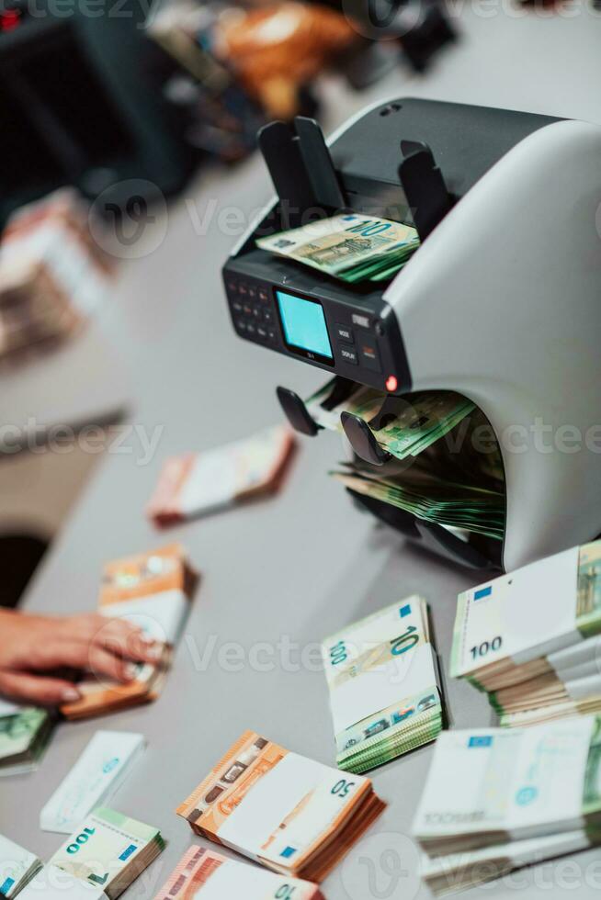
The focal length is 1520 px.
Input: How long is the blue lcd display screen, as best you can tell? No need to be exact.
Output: 7 cm
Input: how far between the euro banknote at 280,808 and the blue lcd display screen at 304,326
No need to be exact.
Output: 35 cm
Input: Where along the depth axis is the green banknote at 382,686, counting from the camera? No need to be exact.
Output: 114 cm
